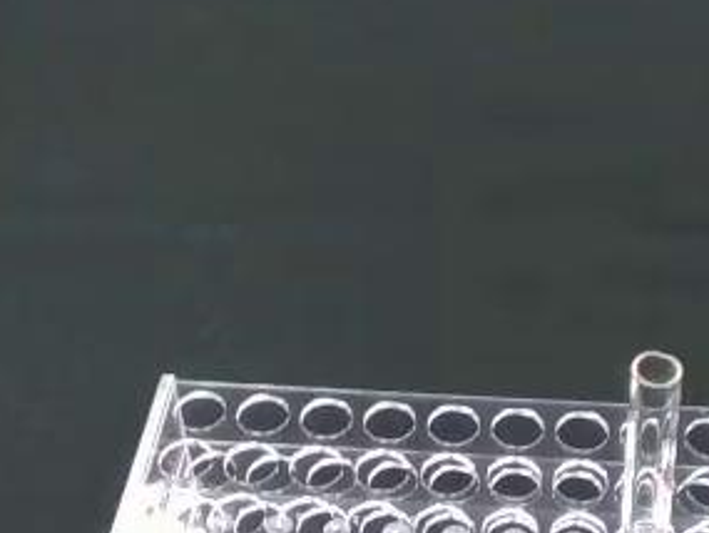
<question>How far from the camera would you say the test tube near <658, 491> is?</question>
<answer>Somewhere near 494 millimetres.</answer>
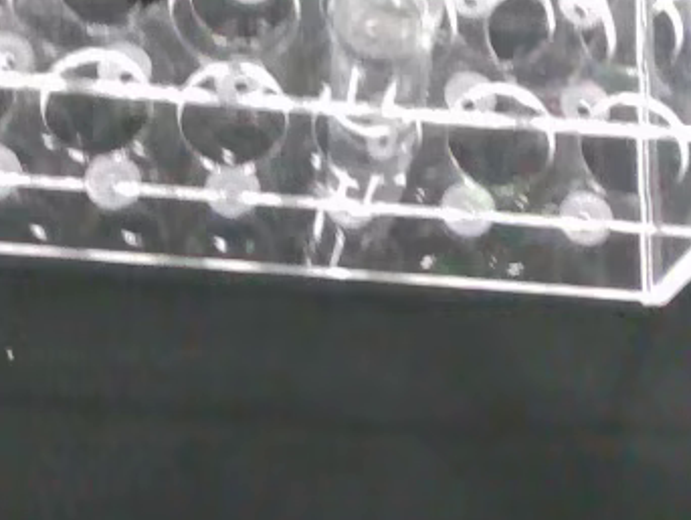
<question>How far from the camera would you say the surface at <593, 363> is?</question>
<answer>Somewhere near 249 millimetres.</answer>
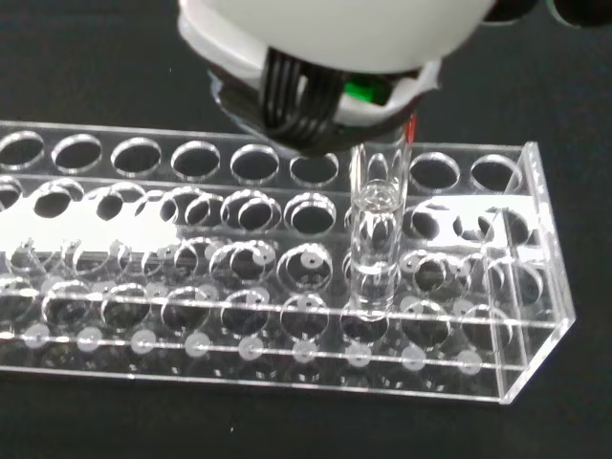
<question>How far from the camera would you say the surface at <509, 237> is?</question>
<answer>Somewhere near 250 millimetres.</answer>
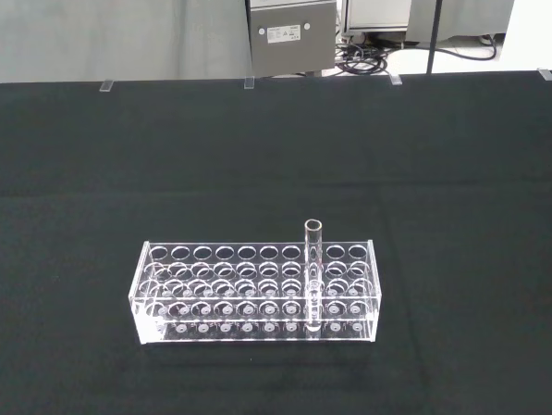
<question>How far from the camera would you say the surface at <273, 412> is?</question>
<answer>Somewhere near 540 millimetres.</answer>
